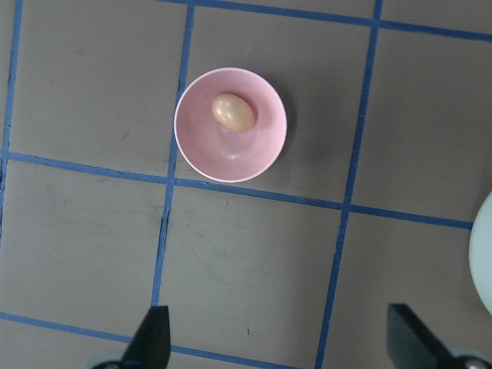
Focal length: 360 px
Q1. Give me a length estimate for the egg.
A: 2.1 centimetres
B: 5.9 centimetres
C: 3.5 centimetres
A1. B

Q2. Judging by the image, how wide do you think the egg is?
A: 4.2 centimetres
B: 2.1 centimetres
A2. A

